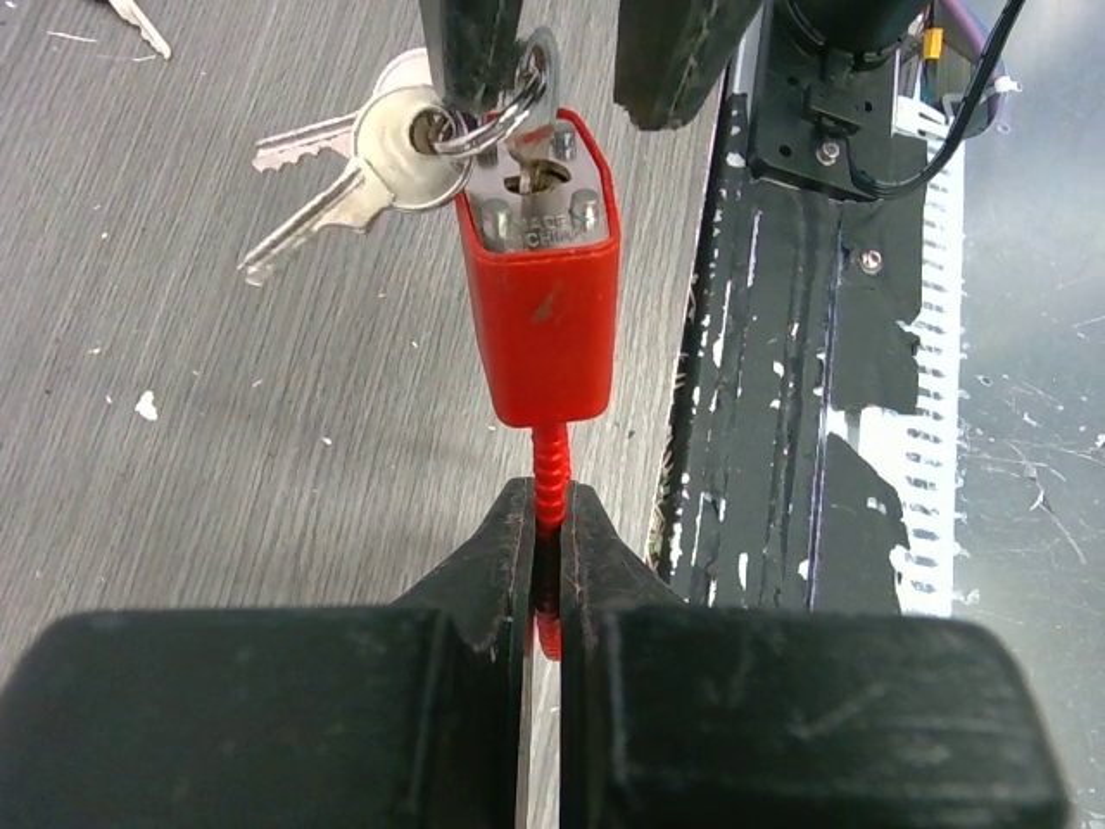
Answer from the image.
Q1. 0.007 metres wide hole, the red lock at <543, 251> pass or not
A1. No

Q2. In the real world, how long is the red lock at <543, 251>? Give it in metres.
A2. 0.032 metres

